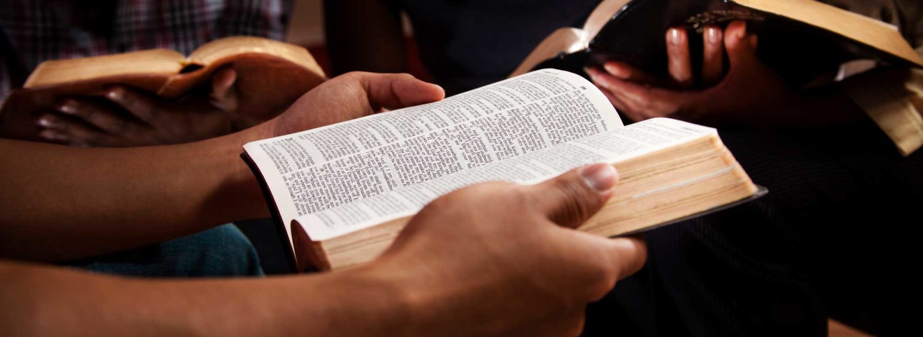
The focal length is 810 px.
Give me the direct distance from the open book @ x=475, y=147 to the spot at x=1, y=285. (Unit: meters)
0.245 m
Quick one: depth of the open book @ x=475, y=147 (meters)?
0.458 m
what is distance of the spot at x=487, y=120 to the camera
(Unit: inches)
18.5 in
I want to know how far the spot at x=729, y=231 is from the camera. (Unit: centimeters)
53.9 cm
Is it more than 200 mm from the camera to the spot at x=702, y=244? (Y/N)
Y
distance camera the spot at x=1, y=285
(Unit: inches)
11.8 in
